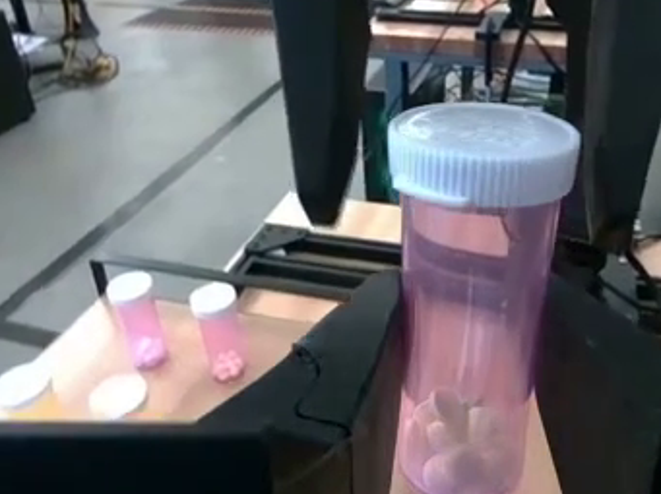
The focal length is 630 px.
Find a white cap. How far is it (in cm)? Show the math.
Position in the image: (481, 155)
Endpoints: (388, 154), (576, 154)
Size in pixels = 576 - 388 = 188 px
True size ≈ 2.6 cm
Distance from the camera = focal length × true size / size in pixels = 630 × 2.6 / 188 = 8.7 cm
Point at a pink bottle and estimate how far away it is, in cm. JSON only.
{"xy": [128, 293], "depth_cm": 38.6}
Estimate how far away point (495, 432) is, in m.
0.098
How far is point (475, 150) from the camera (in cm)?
8.5
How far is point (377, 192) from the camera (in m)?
2.299
